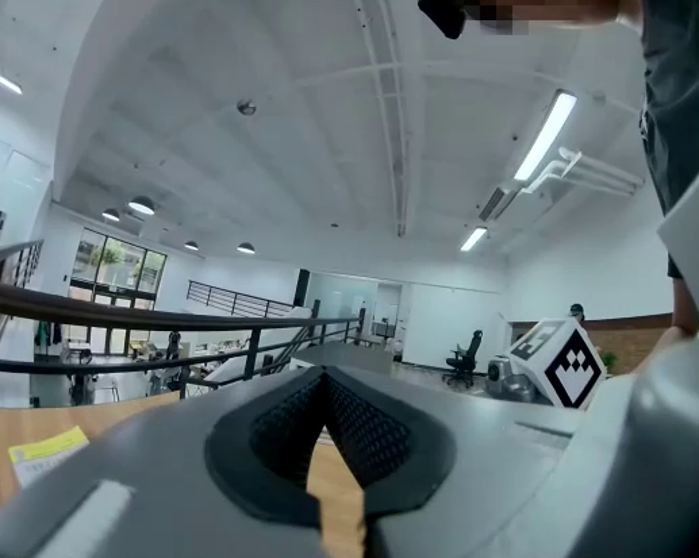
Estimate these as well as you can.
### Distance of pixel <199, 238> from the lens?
About 234.7 in

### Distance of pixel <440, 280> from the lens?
About 205.4 in

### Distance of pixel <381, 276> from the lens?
About 214.7 in

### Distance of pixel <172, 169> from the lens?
About 127.5 in

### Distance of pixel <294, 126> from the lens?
About 97.0 in

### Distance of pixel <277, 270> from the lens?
About 225.4 in

